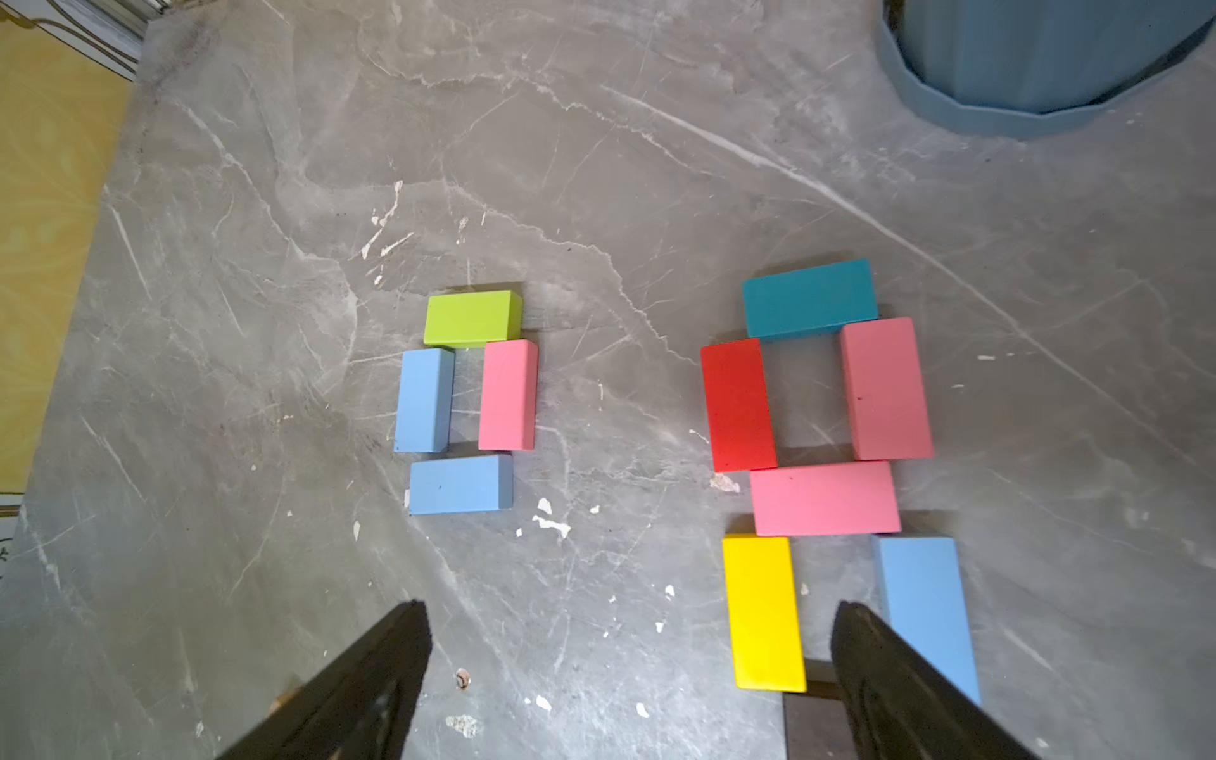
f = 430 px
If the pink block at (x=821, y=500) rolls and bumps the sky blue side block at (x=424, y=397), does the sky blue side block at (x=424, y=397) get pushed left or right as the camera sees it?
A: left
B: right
A
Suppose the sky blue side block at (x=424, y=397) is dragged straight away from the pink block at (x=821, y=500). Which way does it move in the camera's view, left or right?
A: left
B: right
A
